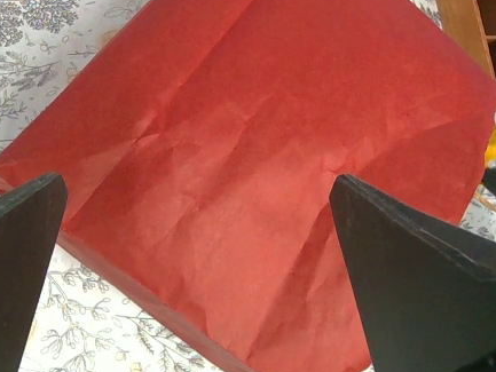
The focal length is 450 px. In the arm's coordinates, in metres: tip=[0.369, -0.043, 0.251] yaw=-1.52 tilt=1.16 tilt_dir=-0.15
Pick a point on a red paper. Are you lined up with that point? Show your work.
Red paper: at (277, 71)
Spot straight below the gripper: (115, 204)
Error right in the picture ≈ 0.103 m
Error up in the picture ≈ 0.091 m
Picture right, in the arm's axes = (cos(yaw), sin(yaw)) = (cos(-1.52), sin(-1.52)) = (0.051, -0.999)
Picture up, in the arm's axes = (-sin(yaw), cos(yaw)) = (0.999, 0.051)
Move = error right * picture right + error up * picture up = 0.103 * (0.051, -0.999) + 0.091 * (0.999, 0.051) = (0.096, -0.098) m
New position = tip + move = (0.369, -0.043) + (0.096, -0.098) = (0.465, -0.141) m
Distance to move = sqrt(0.096^2 + (-0.098)^2) = 0.137 m
Lined up (within 0.02 m)? 0.137 >= 0.02, so no
